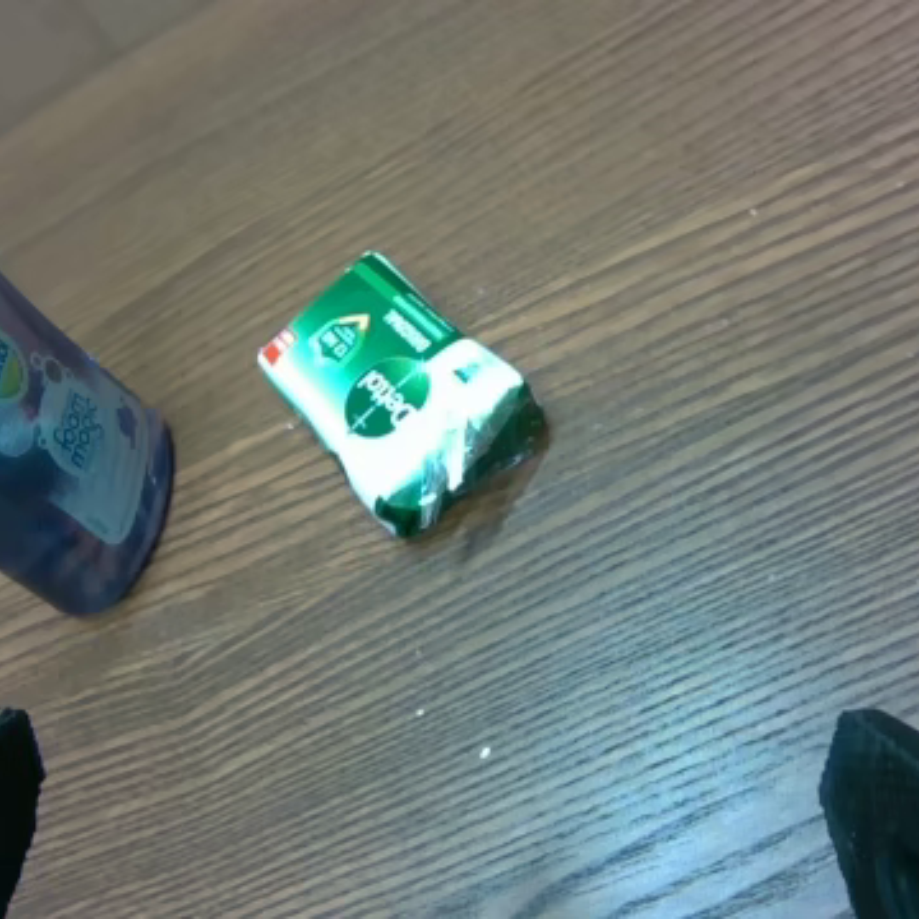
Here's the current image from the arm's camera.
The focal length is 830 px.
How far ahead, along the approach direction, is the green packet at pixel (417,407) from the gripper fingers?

15 centimetres

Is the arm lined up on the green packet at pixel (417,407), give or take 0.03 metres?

yes

